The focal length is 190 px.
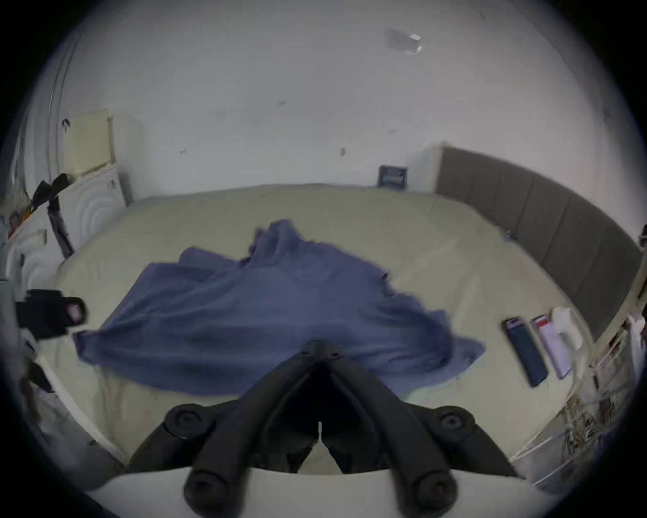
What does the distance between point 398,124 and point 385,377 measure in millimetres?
1172

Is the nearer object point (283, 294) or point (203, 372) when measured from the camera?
point (203, 372)

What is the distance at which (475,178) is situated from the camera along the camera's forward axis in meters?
0.64

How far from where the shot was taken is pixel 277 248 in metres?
0.37

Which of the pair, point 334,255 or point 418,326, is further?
point 334,255

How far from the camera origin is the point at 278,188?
886 millimetres

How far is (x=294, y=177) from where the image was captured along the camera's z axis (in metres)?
1.02

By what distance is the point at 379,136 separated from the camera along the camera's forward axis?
899mm

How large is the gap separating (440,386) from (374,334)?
0.12 meters

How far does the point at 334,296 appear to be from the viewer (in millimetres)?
277

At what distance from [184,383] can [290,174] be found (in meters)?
1.06

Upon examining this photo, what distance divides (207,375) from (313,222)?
1.460ft

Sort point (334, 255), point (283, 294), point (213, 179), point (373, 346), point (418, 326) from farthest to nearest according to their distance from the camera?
point (213, 179) > point (334, 255) > point (283, 294) > point (418, 326) > point (373, 346)

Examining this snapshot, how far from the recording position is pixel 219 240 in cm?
43.7

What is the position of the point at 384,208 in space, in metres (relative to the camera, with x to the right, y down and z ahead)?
(0.222, -0.187, 0.660)

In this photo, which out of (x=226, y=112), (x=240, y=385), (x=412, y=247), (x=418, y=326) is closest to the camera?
(x=240, y=385)

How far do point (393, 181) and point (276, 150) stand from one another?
0.70m

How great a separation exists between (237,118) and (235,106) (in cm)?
7.8

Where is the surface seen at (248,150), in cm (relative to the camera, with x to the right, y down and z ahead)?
(-42.1, -61.0, 90.7)

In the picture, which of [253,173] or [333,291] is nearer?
[333,291]

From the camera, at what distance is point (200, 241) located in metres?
0.43

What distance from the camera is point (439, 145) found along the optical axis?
89.9 centimetres

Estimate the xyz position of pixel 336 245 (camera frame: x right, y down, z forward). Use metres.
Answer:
(0.029, -0.033, 0.430)
